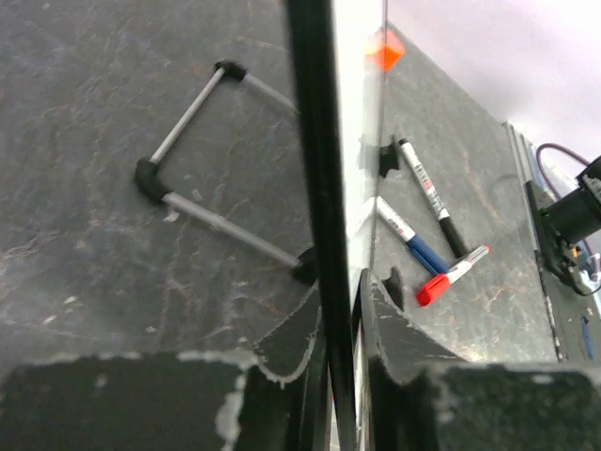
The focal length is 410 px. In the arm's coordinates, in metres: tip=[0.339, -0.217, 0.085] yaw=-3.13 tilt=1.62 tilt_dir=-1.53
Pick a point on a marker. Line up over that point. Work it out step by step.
Marker: at (422, 253)
Where the gripper would land: (256, 359)
Gap right in the image ≈ 0.125 m
Gap up in the image ≈ 0.123 m
Image right, in the arm's axes = (cos(yaw), sin(yaw)) = (cos(-3.13), sin(-3.13)) = (-1.000, -0.012)
Image up, in the arm's axes = (-sin(yaw), cos(yaw)) = (0.012, -1.000)
Move = gap right × image right + gap up × image up = 0.125 × (-1.000, -0.012) + 0.123 × (0.012, -1.000) = (-0.124, -0.124) m
Goal = tip + move = (0.339, -0.217) + (-0.124, -0.124) = (0.215, -0.341) m
Distance to move = √((-0.124)² + (-0.124)²) = 0.175 m
Lined up already (within 0.02 m)? 0.175 ≥ 0.02, so no
